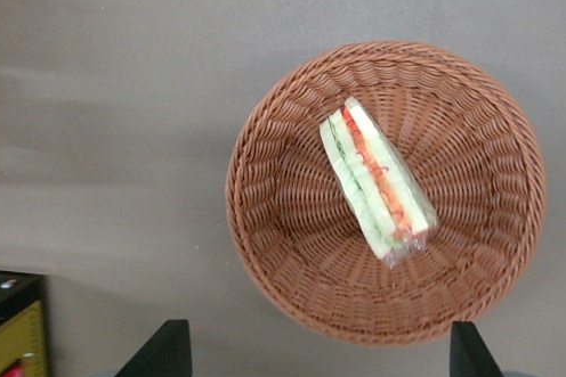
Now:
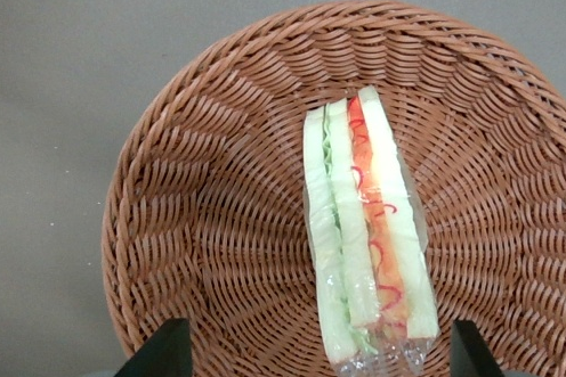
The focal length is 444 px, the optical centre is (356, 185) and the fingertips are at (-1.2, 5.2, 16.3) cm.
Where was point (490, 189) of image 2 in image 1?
[451, 127]
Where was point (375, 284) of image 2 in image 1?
[388, 212]
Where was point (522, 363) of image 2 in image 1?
[508, 228]
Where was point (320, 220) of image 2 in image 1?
[349, 189]
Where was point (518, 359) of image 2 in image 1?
[506, 226]
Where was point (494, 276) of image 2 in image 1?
[475, 180]
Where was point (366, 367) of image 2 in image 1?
[398, 255]
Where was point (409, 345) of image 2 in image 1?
[414, 238]
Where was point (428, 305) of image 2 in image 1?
[421, 213]
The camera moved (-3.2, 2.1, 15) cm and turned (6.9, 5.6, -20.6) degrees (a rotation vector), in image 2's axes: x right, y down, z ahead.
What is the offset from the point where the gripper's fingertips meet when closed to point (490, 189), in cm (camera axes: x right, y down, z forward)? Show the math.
In image 1: (451, 127)
Lens distortion: small
With the camera's turn undone = (451, 127) rotated by (-6.9, -5.6, 20.6) degrees = (411, 209)
Parallax in x = 411 - 490 = -79 px
Pixels from centre = 411 - 356 = 55 px
Depth = (focal length * move right - pixels from centre * move ahead) / parallax = (444 * (-3.2) - 55 * 15) / (-79) = (-1420.8 - 825) / (-79) = -2245.8 / (-79) = 28.4 cm
Right of the camera = (x - centre x) * depth / focal length = (490 - 356) * 28.4 / 444 = 8.6 cm
Down from the camera = (y - centre y) * depth / focal length = (189 - 185) * 28.4 / 444 = 0.3 cm
From the fingertips = (right, down, depth) - fingertips = (8.6, 0.3, 28.4) - (-1.2, 5.2, 16.3) = (9.8, -4.9, 12.1) cm
Would closing now pinch that exact spot? no
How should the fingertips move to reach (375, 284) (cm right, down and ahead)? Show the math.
In image 1: (388, 212)
Lens distortion: small
With the camera's turn undone = (388, 212) rotated by (-6.9, -5.6, 20.6) degrees = (324, 267)
Parallax in x = 324 - 375 = -51 px
Pixels from centre = 324 - 356 = -32 px
Depth = (focal length * move right - pixels from centre * move ahead) / parallax = (444 * (-3.2) - (-32) * 15) / (-51) = (-1420.8 - (-480)) / (-51) = -940.8 / (-51) = 18.4 cm
Right of the camera = (x - centre x) * depth / focal length = (375 - 356) * 18.4 / 444 = 0.8 cm
Down from the camera = (y - centre y) * depth / focal length = (284 - 185) * 18.4 / 444 = 4.1 cm
From the fingertips = (right, down, depth) - fingertips = (0.8, 4.1, 18.4) - (-1.2, 5.2, 16.3) = (2.0, -1.1, 2.1) cm
Would closing now pinch that exact spot? no
